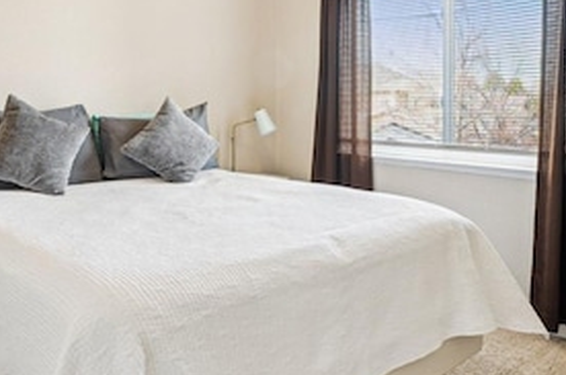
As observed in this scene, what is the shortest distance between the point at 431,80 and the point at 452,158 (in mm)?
493

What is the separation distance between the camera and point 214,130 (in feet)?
12.8

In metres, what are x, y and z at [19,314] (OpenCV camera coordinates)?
(-0.68, 0.32, 1.49)

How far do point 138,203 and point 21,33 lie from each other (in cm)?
133

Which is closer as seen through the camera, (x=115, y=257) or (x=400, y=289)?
(x=115, y=257)

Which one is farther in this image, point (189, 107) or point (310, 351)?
point (189, 107)

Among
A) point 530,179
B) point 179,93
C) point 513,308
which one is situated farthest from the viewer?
point 179,93

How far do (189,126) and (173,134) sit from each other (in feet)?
0.47

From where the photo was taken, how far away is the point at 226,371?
1.38m

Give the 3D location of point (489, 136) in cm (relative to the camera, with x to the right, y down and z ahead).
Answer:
(114, -30, 302)

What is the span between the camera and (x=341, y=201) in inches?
89.8

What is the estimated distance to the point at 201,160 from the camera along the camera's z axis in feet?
10.1

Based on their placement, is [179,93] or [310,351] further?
[179,93]

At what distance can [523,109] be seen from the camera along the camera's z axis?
9.33 ft

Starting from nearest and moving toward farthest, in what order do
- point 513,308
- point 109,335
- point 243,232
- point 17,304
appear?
1. point 109,335
2. point 17,304
3. point 243,232
4. point 513,308

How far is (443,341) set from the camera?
79.3 inches

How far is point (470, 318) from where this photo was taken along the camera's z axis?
2.04 meters

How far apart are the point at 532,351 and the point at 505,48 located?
4.96ft

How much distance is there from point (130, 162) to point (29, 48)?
83 centimetres

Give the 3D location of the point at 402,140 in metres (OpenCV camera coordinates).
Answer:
(0.76, -0.31, 3.45)

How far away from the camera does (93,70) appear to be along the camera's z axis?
320 centimetres

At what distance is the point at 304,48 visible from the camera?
385 cm

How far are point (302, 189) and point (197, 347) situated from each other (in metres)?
1.35
